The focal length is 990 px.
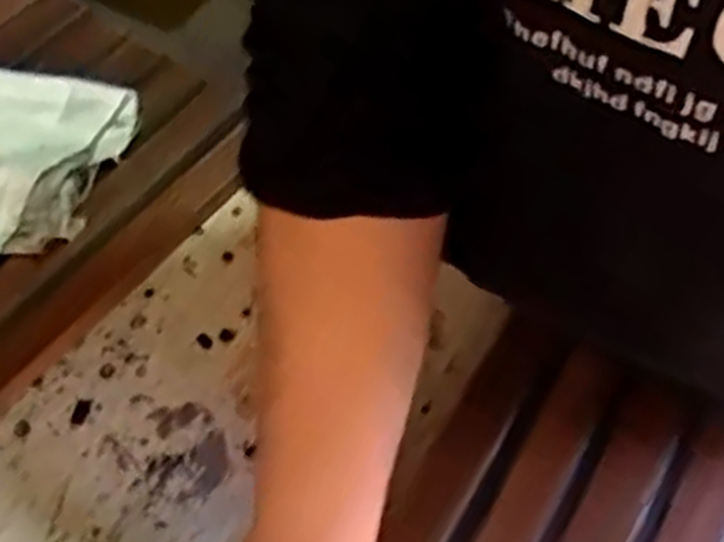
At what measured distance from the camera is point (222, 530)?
1.419 feet

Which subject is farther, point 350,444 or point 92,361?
point 92,361

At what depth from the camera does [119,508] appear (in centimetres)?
43.8

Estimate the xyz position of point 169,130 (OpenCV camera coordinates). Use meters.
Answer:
(-0.106, -0.077, 0.539)

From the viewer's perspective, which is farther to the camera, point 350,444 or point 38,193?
point 38,193

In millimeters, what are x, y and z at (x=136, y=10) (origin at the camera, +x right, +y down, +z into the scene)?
(-404, -468, 1749)

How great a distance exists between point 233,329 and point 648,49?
0.928 ft

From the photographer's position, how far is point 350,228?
1.169 ft

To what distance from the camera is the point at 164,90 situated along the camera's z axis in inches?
21.90

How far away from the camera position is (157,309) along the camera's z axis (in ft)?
1.625

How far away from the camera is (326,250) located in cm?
35.6

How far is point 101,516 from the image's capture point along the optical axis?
43.5cm

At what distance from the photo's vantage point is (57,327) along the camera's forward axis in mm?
468

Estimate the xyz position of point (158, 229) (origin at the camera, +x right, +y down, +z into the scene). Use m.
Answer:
(-0.105, -0.022, 0.508)

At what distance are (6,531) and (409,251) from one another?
0.734 feet

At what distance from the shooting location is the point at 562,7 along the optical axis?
26.2 cm

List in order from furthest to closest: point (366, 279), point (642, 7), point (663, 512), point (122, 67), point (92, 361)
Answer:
point (122, 67), point (92, 361), point (663, 512), point (366, 279), point (642, 7)

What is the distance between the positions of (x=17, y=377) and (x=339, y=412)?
7.20 inches

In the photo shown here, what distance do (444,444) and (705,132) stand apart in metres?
0.225

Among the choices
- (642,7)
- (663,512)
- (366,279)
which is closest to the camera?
(642,7)

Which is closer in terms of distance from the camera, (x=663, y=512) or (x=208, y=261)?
(x=663, y=512)

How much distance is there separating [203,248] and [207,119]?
78mm

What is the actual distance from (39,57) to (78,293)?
17.6 centimetres
